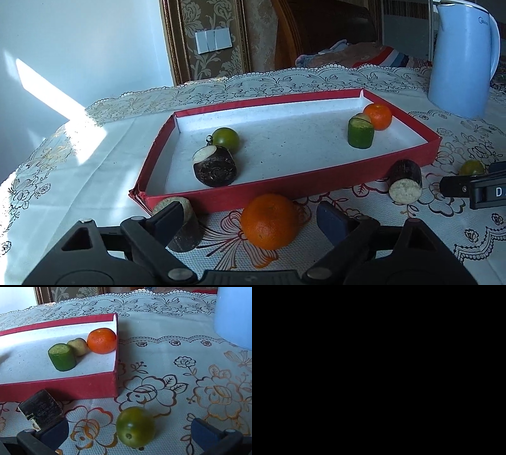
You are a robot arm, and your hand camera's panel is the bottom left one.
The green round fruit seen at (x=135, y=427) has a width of 31 mm.
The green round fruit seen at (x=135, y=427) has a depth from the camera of 136 mm.
